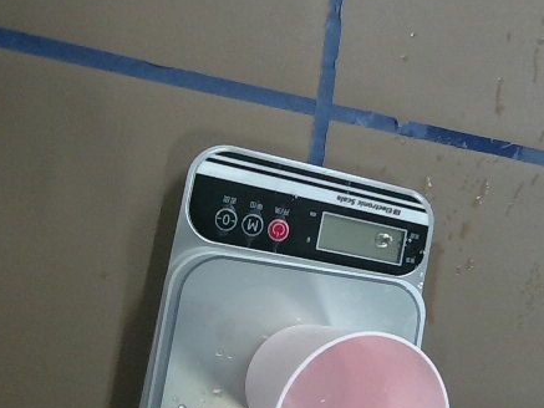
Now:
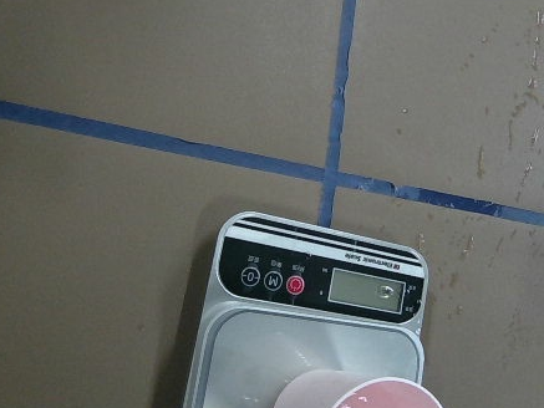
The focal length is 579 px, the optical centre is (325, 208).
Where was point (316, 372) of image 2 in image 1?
[299, 327]
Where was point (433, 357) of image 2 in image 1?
[439, 315]
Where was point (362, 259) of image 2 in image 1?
[357, 202]
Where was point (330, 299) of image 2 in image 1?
[319, 247]
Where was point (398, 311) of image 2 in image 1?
[398, 262]
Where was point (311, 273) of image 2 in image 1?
[297, 217]
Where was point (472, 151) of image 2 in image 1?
[490, 83]
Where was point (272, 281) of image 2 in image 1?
[251, 225]
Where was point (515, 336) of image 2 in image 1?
[534, 293]
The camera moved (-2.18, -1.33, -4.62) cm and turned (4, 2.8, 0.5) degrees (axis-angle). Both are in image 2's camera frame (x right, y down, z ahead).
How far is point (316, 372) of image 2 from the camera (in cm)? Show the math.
Match in image 1: (299, 327)
Lens distortion: small
Without the rotation = (299, 327) rotated by (-4, -2.8, -0.5) degrees = (271, 371)
Disparity in x = 271 - 316 = -45 px
Pixels from centre = 271 - 325 = -54 px
Depth = (focal length × move right - pixels from centre × move ahead) / disparity = (579 × (-2.18) - (-54) × (-4.62)) / (-45) = (-1262.22 - 249.48) / (-45) = -1511.7 / (-45) = 33.6 cm
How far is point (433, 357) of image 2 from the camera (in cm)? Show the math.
Match in image 1: (439, 315)
Lens distortion: small
Without the rotation = (439, 315) rotated by (-4, -2.8, -0.5) degrees = (412, 355)
Disparity in x = 412 - 433 = -21 px
Pixels from centre = 412 - 325 = 87 px
Depth = (focal length × move right - pixels from centre × move ahead) / disparity = (579 × (-2.18) - 87 × (-4.62)) / (-21) = (-1262.22 - (-401.94)) / (-21) = -860.28 / (-21) = 41.0 cm
